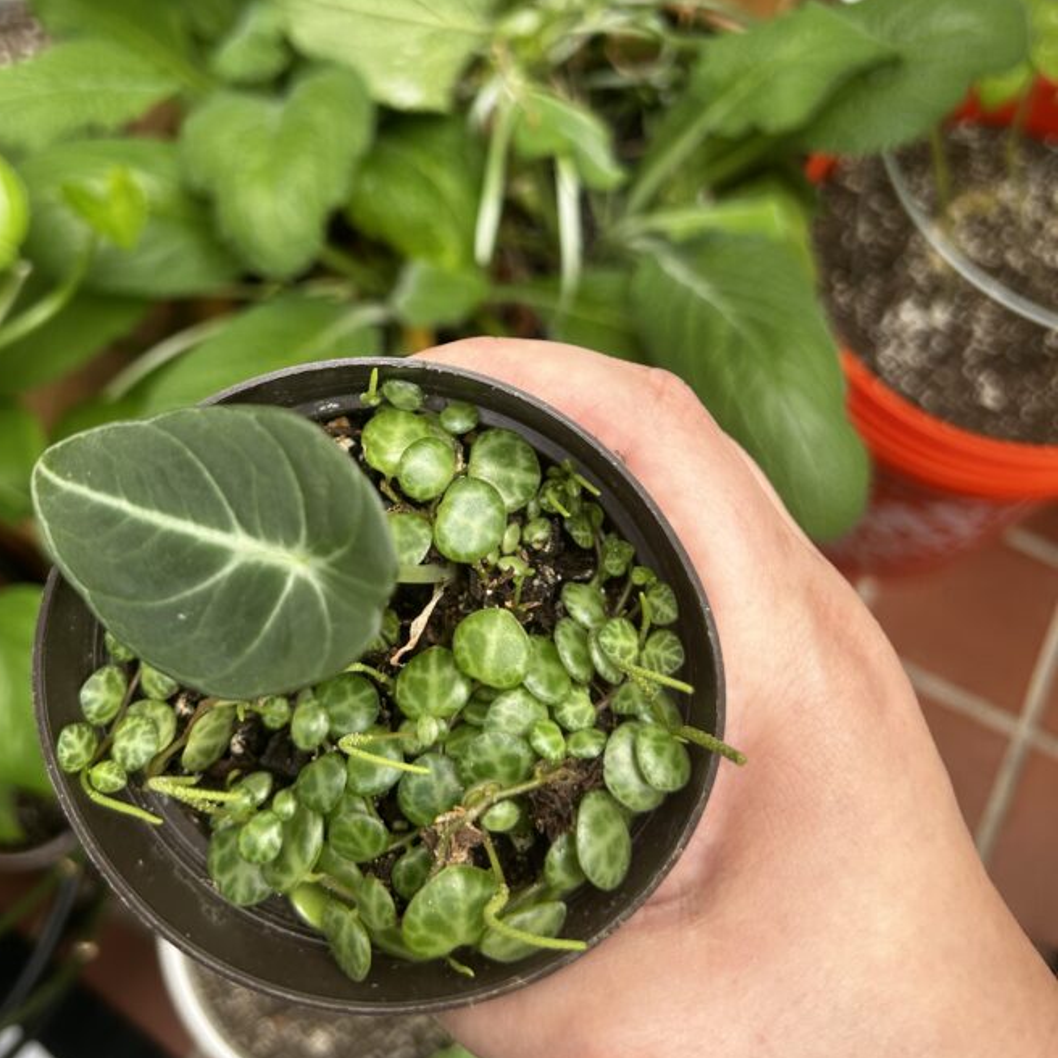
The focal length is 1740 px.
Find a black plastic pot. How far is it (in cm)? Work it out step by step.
Location: (273, 924)
Edge pixels: (149, 924), (649, 499)
Size in the image = sqrt((649 - 149)**2 + (924 - 499)**2) = 656 px
Actual size ~ 9.0 cm
Distance from the camera = focal length * actual size / size in the image = 1740 * 9.0 / 656 = 23.9 cm
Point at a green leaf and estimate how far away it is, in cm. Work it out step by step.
Location: (223, 545)
Edge pixels: (34, 476), (384, 603)
Size in the image = sqrt((384 - 34)**2 + (603 - 476)**2) = 372 px
Actual size ~ 4.5 cm
Distance from the camera = focal length * actual size / size in the image = 1740 * 4.5 / 372 = 21.0 cm
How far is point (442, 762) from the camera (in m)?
0.229
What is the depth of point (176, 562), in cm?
20.9
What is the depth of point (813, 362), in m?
0.326
